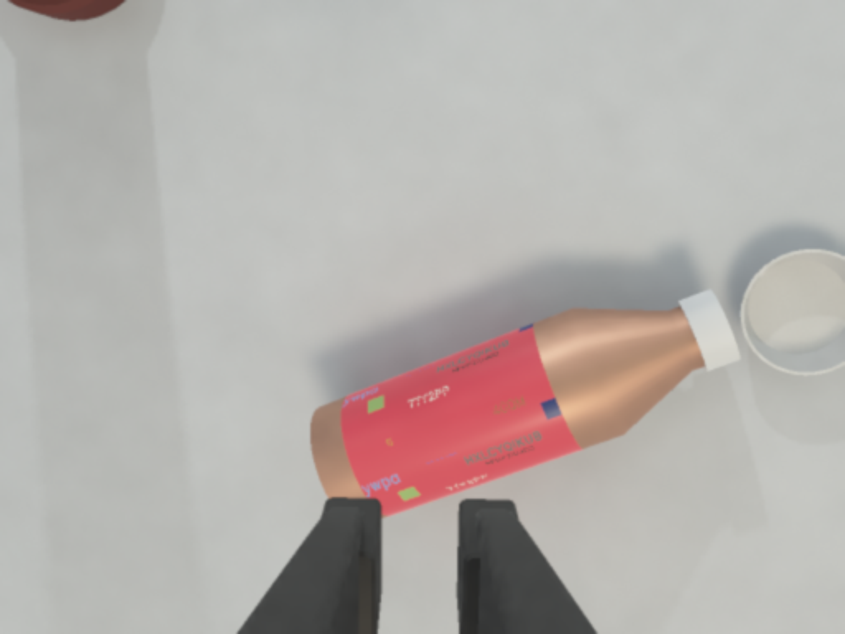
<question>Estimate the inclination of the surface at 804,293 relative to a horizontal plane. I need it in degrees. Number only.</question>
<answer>0</answer>
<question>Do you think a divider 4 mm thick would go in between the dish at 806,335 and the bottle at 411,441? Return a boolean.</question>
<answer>True</answer>
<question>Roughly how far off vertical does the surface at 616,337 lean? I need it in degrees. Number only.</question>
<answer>46</answer>
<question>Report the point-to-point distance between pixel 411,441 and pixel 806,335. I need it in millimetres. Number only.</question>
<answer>171</answer>
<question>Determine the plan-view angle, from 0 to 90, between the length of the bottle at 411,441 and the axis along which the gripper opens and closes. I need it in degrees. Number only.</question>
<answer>24</answer>
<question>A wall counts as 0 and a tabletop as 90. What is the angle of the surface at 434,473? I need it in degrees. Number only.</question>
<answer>68</answer>
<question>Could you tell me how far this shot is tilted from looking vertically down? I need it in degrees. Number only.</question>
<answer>14</answer>
